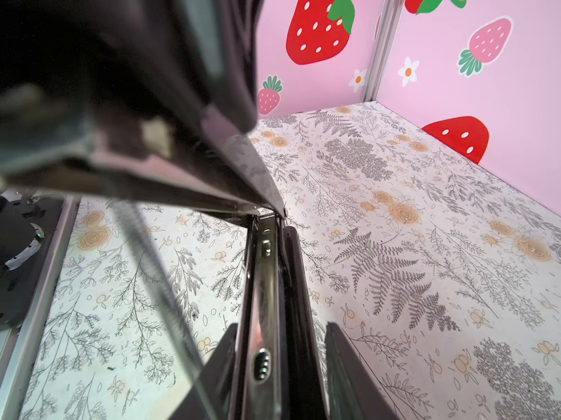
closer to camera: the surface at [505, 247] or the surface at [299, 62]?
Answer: surface at [505, 247]
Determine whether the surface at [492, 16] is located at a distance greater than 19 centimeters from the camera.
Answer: Yep.
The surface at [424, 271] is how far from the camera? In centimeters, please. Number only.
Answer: 30.0
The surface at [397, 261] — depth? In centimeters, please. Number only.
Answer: 31.0
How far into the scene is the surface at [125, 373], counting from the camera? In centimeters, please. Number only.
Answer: 22.3
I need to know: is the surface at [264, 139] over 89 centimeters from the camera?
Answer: Nope.
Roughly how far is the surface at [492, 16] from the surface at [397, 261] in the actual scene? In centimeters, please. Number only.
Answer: 47.8
